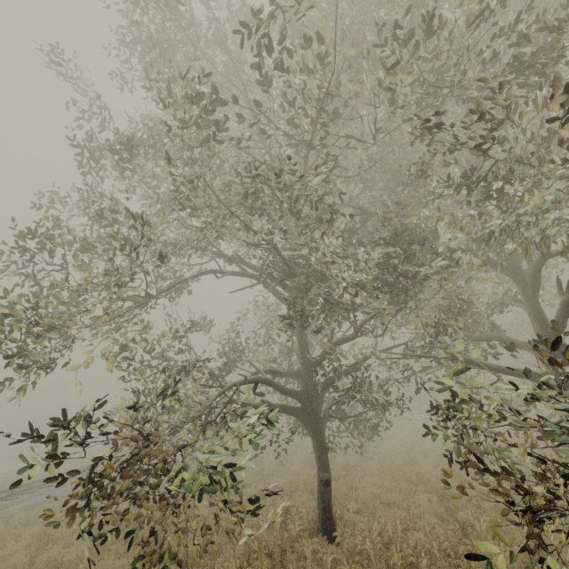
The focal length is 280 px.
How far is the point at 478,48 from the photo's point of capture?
3.90 m

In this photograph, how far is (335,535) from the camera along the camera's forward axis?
6367mm

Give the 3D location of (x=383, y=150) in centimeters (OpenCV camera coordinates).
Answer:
(323, -435, 926)

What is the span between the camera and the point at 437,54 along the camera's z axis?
425 centimetres

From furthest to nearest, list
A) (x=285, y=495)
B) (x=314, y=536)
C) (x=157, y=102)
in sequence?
(x=285, y=495), (x=314, y=536), (x=157, y=102)

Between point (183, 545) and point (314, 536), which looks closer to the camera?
point (183, 545)

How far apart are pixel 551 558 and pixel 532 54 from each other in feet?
19.1

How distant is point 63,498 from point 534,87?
22.6m

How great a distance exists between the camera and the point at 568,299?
207 inches

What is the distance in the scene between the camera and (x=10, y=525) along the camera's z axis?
1052cm

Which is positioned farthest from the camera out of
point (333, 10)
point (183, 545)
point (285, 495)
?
point (285, 495)

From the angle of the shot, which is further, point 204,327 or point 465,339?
point 204,327

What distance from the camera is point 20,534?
32.8ft

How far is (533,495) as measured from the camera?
2.73 meters

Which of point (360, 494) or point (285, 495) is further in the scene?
point (285, 495)

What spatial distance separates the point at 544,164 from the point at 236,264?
6.46 m

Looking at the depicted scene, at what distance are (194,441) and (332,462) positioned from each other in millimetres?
13877

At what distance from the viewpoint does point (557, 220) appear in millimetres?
3861

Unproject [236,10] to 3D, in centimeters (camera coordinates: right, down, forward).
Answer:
(-140, -807, 838)

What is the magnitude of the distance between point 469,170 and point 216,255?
691 cm

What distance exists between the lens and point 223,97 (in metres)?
10.4
